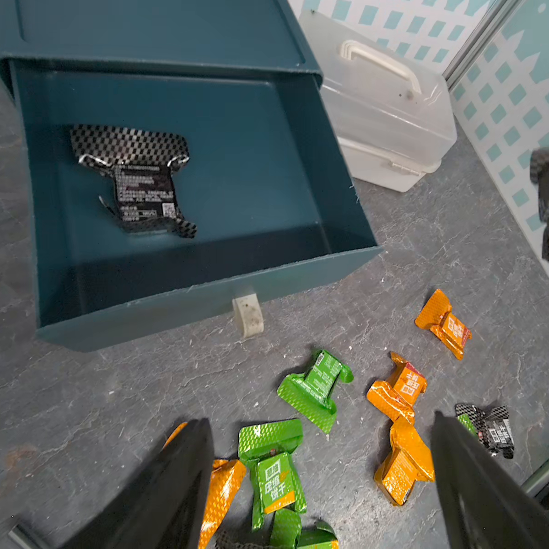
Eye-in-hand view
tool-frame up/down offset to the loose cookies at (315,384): 18 centimetres down.
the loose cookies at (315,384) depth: 35 centimetres.
